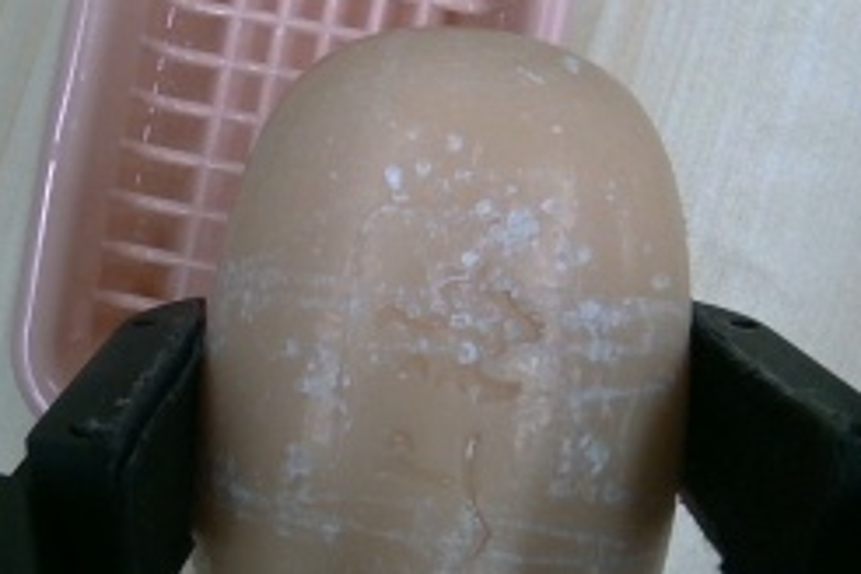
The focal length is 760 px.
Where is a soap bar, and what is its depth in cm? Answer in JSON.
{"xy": [453, 309], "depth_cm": 7.5}
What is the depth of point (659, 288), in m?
0.081
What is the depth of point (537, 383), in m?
0.075
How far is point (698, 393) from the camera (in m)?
0.087
